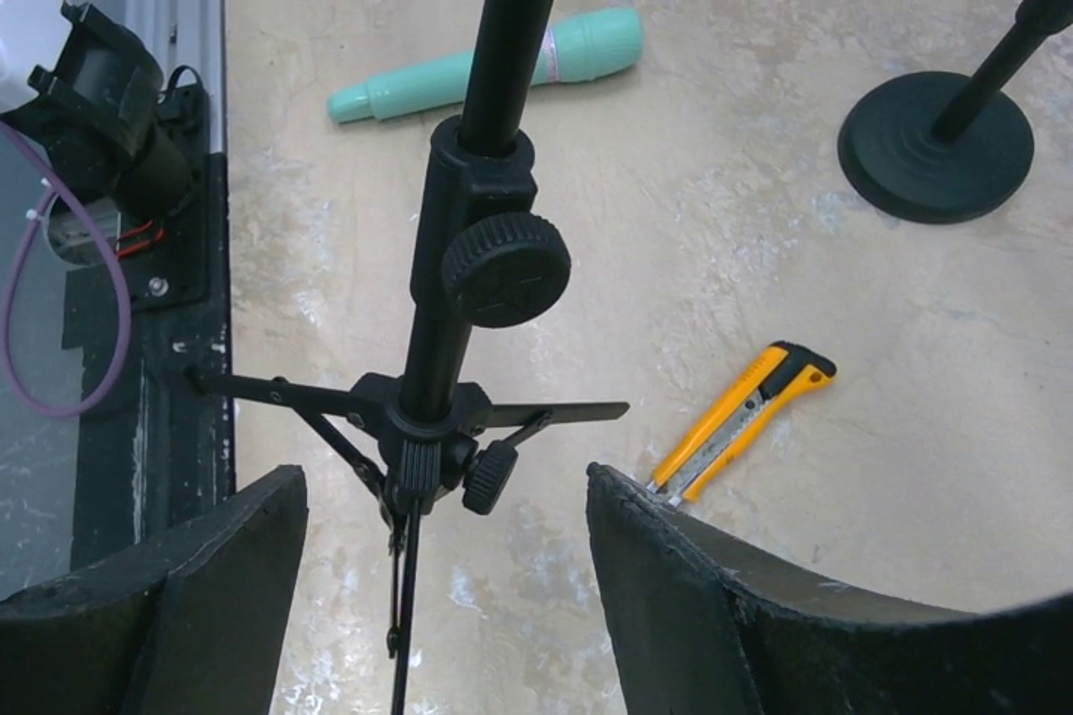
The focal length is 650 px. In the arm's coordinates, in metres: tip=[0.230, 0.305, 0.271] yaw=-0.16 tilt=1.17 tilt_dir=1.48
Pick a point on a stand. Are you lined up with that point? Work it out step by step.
Stand: pixel (935, 145)
Going straight down, the gripper lands at: (466, 504)
Offset right in the image ~ 0.278 m
Offset up in the image ~ 0.245 m
Image right, in the arm's axes = (cos(yaw), sin(yaw)) = (cos(-0.16), sin(-0.16)) = (0.987, -0.159)
Image up, in the arm's axes = (-sin(yaw), cos(yaw)) = (0.159, 0.987)
Move = offset right * image right + offset up * image up = 0.278 * (0.987, -0.159) + 0.245 * (0.159, 0.987) = (0.313, 0.198) m
Target = tip + move = (0.230, 0.305) + (0.313, 0.198) = (0.543, 0.503) m
Length of the move = sqrt(0.313**2 + 0.198**2) = 0.370 m
Lined up (within 0.02 m)? 0.370 >= 0.02, so no
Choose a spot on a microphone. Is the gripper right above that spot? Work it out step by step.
Microphone: pixel (592, 45)
Going straight down, the gripper lands at: (466, 504)
Offset right in the image ~ 0.070 m
Offset up in the image ~ 0.340 m
Image right, in the arm's axes = (cos(yaw), sin(yaw)) = (cos(-0.16), sin(-0.16)) = (0.987, -0.159)
Image up, in the arm's axes = (-sin(yaw), cos(yaw)) = (0.159, 0.987)
Move = offset right * image right + offset up * image up = 0.070 * (0.987, -0.159) + 0.340 * (0.159, 0.987) = (0.123, 0.324) m
Target = tip + move = (0.230, 0.305) + (0.123, 0.324) = (0.353, 0.629) m
Length of the move = sqrt(0.123**2 + 0.324**2) = 0.347 m
Lined up (within 0.02 m)? 0.347 >= 0.02, so no
